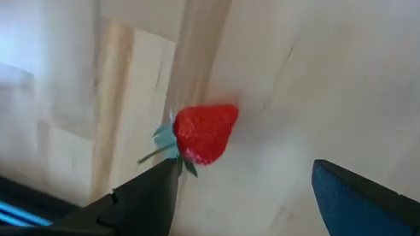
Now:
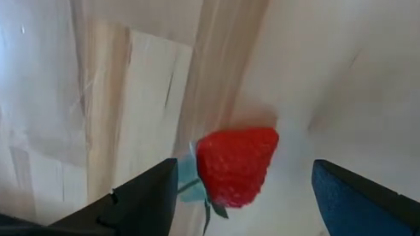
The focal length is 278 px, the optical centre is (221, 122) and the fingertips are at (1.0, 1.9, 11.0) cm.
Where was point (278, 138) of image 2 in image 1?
[238, 113]
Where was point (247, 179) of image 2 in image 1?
[211, 141]
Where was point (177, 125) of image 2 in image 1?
[165, 103]
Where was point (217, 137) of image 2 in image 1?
[191, 110]
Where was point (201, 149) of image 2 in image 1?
[178, 119]
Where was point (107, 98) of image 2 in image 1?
[114, 80]
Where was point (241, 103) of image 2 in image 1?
[212, 85]
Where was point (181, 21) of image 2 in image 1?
[168, 21]
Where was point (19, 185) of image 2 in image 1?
[38, 155]
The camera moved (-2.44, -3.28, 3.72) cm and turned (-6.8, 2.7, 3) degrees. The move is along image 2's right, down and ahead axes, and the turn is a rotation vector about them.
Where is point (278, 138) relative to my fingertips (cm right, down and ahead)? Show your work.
Match in image 1: (238, 113)
Lens distortion: small
Without the rotation = (238, 113) rotated by (6.8, -2.7, -3) degrees = (224, 79)
Shift in y = 79 - 138 = -59 px
Pixels from centre = 79 - 122 = -43 px
Depth = (focal length · move down - pixels from centre · move ahead) / shift = (278 · (-3.28) - (-43) · 3.72) / (-59) = (-911.84 - (-159.96)) / (-59) = -751.88 / (-59) = 12.7 cm
Right of the camera = (x - centre x) · depth / focal length = (278 - 221) · 12.7 / 278 = 2.6 cm
Down from the camera = (y - centre y) · depth / focal length = (138 - 122) · 12.7 / 278 = 0.7 cm
Offset = (right, down, depth) - fingertips = (2.6, 0.7, 12.7) - (1.0, 1.9, 11.0) = (1.6, -1.2, 1.7) cm
Would closing now pinch that exact spot? no
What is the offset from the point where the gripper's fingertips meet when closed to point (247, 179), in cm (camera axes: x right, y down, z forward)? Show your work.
Match in image 1: (211, 141)
Lens distortion: small
Without the rotation = (211, 141) rotated by (6.8, -2.7, -3) degrees = (198, 109)
Shift in y = 109 - 179 = -70 px
Pixels from centre = 109 - 122 = -13 px
Depth = (focal length · move down - pixels from centre · move ahead) / shift = (278 · (-3.28) - (-13) · 3.72) / (-70) = (-911.84 - (-48.36)) / (-70) = -863.48 / (-70) = 12.3 cm
Right of the camera = (x - centre x) · depth / focal length = (247 - 221) · 12.3 / 278 = 1.2 cm
Down from the camera = (y - centre y) · depth / focal length = (179 - 122) · 12.3 / 278 = 2.5 cm
Offset = (right, down, depth) - fingertips = (1.2, 2.5, 12.3) - (1.0, 1.9, 11.0) = (0.2, 0.6, 1.3) cm
Would closing now pinch that exact spot? maybe
